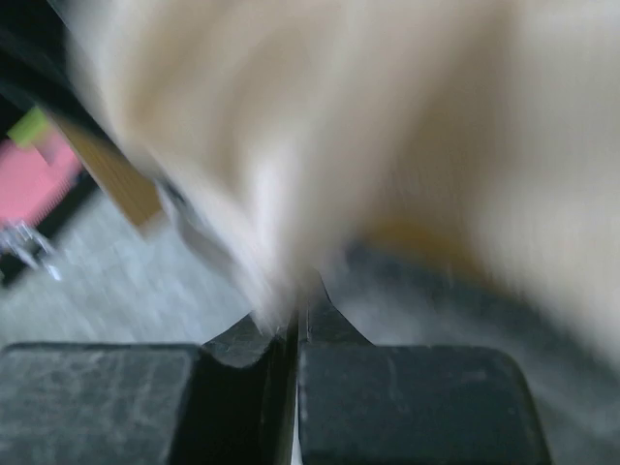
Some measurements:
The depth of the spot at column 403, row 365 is 0.03 metres.
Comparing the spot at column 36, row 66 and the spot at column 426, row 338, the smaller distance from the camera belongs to the spot at column 36, row 66.
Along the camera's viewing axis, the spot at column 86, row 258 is 0.35 metres out.
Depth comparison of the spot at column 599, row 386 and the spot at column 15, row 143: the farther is the spot at column 15, row 143.
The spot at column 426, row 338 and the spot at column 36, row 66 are 0.20 metres apart.
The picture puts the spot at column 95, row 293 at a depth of 0.32 metres.
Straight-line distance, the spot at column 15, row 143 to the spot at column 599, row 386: 0.64 metres.
